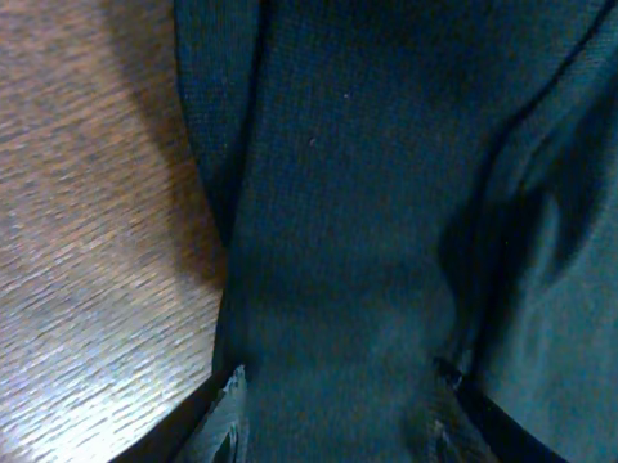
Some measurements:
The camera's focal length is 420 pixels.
How far from the camera would you say the point at x=305, y=152 is?
A) 4 cm
B) 10 cm
C) 46 cm
D) 21 cm
Answer:
B)
I want to know how far the point at x=305, y=152 is from the point at x=125, y=221.
A) 7 cm
B) 4 cm
Answer:
B)
Estimate the distance between the camera and the point at x=601, y=395.
A) 7 cm
B) 13 cm
Answer:
B)
Need depth of the point at x=125, y=221 from the camera.
A) 10 cm
B) 5 cm
Answer:
A)
How much further away from here is the point at x=603, y=404 than the point at x=155, y=246?
A) 16 cm
B) 7 cm
C) 3 cm
D) 2 cm
Answer:
C)
So how far away from us is the point at x=403, y=246 in this picture?
A) 11 cm
B) 6 cm
Answer:
A)
